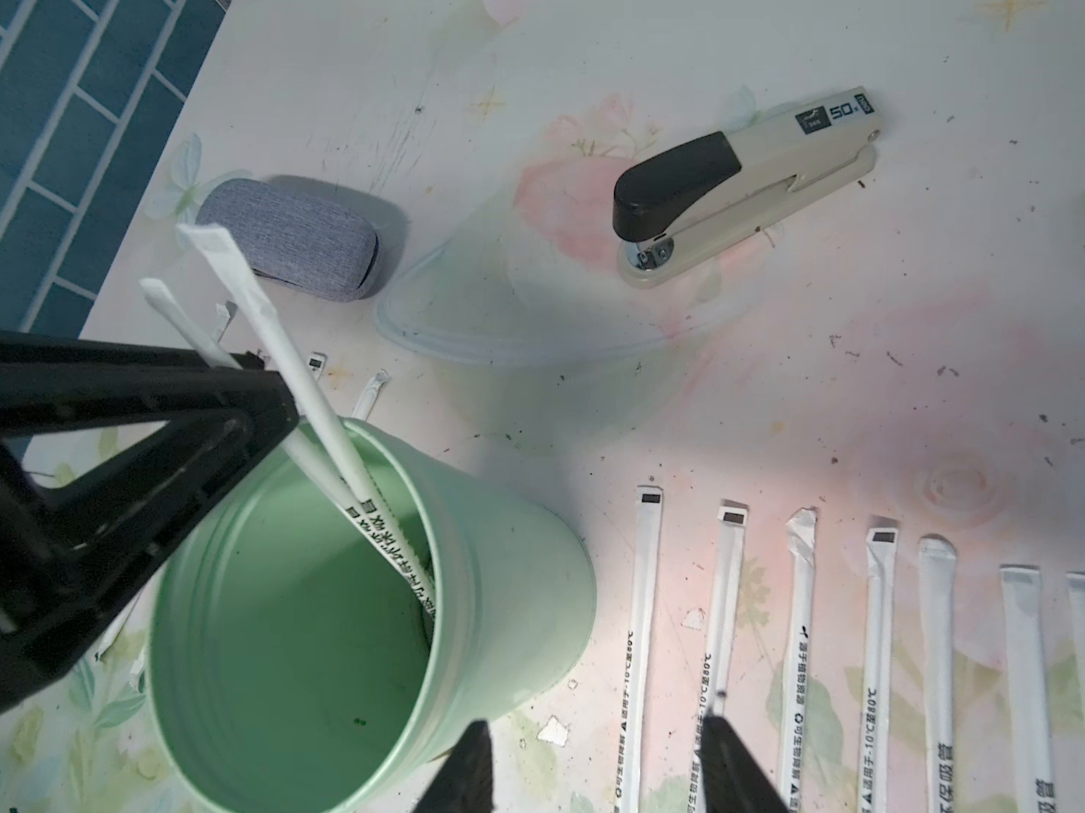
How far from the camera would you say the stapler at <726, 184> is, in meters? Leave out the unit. 0.262
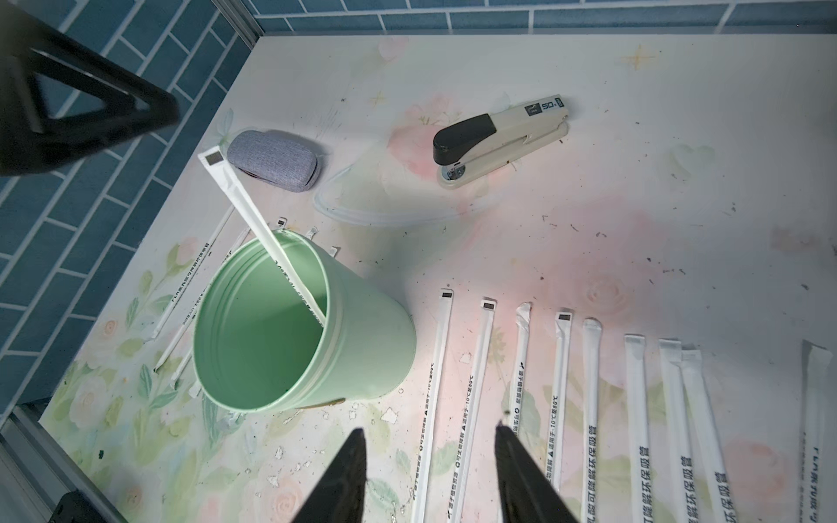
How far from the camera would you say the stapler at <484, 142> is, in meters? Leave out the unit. 0.313
